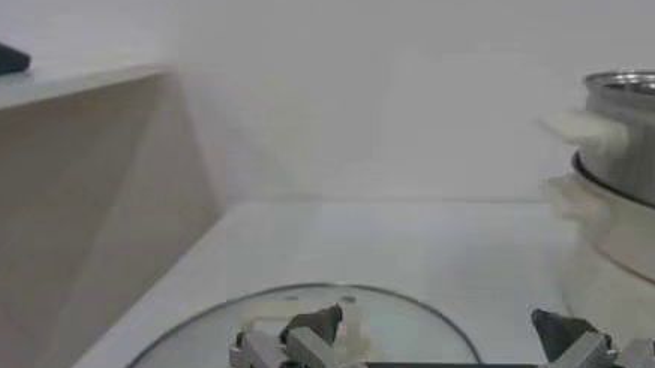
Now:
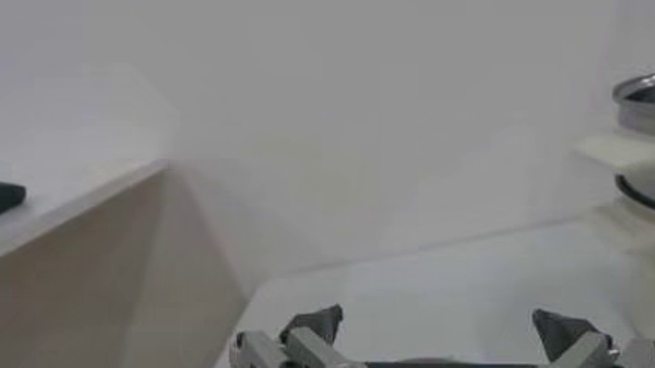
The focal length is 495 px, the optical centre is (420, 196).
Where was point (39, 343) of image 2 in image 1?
[12, 215]
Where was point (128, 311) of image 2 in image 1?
[103, 202]
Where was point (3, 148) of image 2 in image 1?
[9, 19]
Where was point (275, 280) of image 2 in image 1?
[248, 200]
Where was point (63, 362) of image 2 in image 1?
[32, 238]
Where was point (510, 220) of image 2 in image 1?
[479, 189]
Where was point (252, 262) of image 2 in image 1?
[230, 179]
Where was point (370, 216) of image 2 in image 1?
[350, 158]
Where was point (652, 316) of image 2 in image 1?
[577, 283]
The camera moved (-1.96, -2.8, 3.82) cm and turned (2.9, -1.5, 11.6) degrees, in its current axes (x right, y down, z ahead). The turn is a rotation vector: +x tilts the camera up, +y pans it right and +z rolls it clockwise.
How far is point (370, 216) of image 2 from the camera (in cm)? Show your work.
Same point in image 1: (350, 158)
Lens distortion: small
With the camera's turn undone = (350, 158) rotated by (-2.9, 1.5, -11.6) degrees = (360, 196)
Shift in y = 196 - 216 = -20 px
Pixels from centre = 196 - 196 = 0 px
Depth = (focal length * move down - pixels from centre * move ahead) / shift = (495 * (-2.8) - 0 * 3.82) / (-20) = (-1386 - 0) / (-20) = -1386 / (-20) = 69.3 cm
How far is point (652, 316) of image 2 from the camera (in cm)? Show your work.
Same point in image 1: (577, 283)
Lens distortion: small
With the camera's turn undone = (577, 283) rotated by (-2.9, 1.5, -11.6) degrees = (610, 274)
Shift in x = 610 - 652 = -42 px
Pixels from centre = 610 - 420 = 190 px
Depth = (focal length * move right - pixels from centre * move ahead) / shift = (495 * (-1.96) - 190 * 3.82) / (-42) = (-970.2 - 725.8) / (-42) = -1696 / (-42) = 40.4 cm
